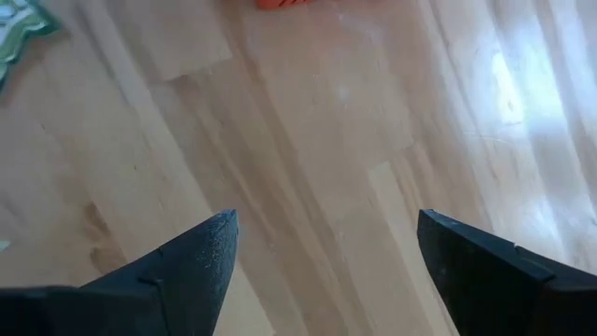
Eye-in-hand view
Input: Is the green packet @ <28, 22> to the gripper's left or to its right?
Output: left
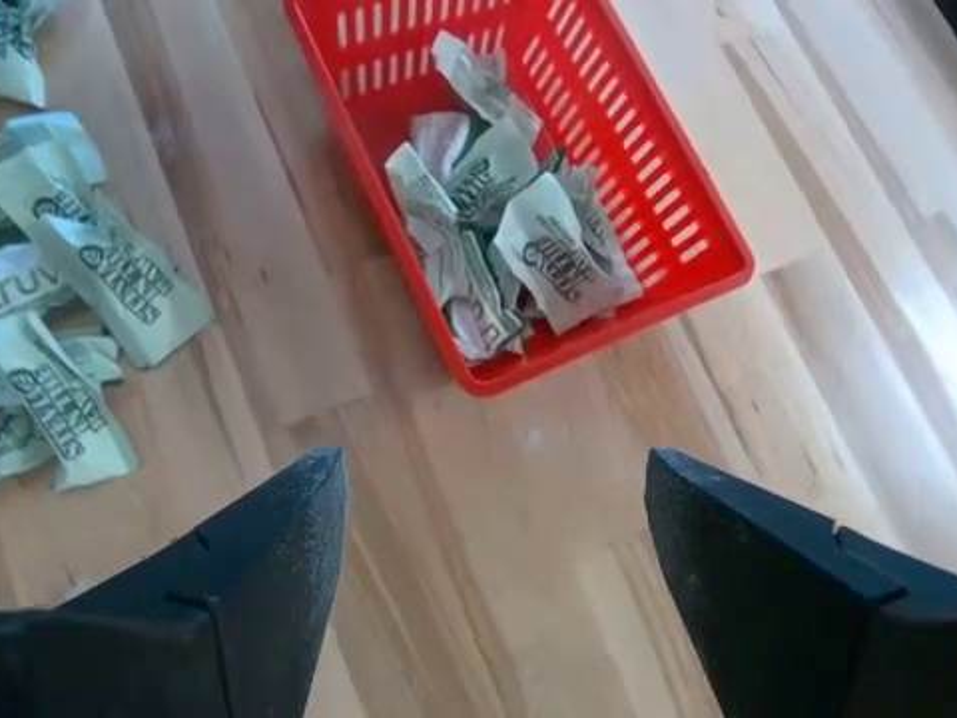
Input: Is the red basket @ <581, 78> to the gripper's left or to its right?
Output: right
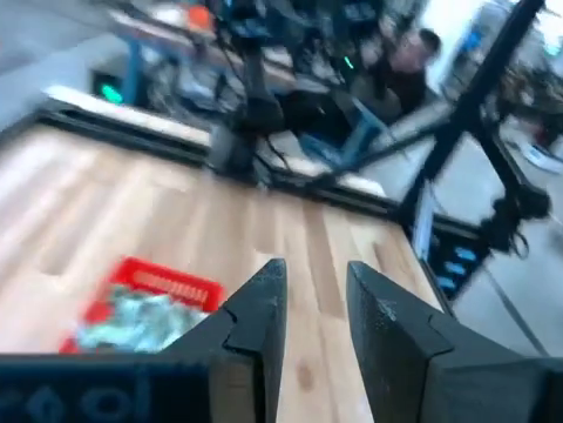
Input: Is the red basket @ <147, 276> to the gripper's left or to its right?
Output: left
